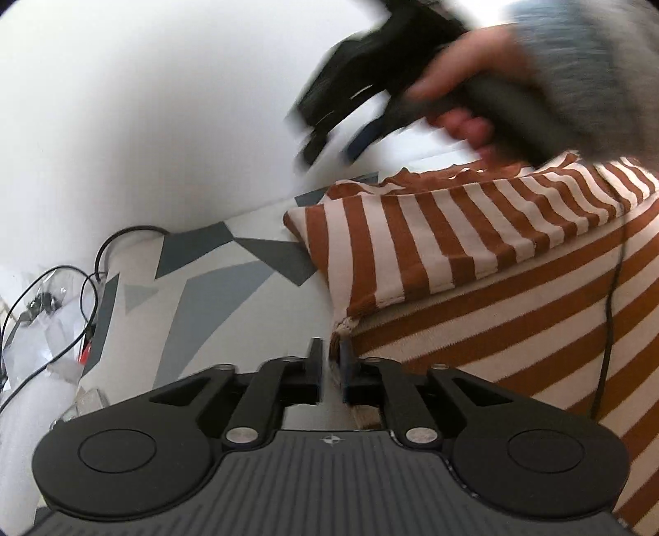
Locate the table cover and estimate the distance from the camera (mm).

(x=213, y=289), 261 mm

Is a white wall visible? Yes or no?

Yes.

What distance is the spot at (x=395, y=426) from the camera at (mm)? No need to be exact.

64

I'd like the distance from the camera to the orange-and-white striped garment at (x=473, y=263). Report lengths in mm. No need to be exact.

187

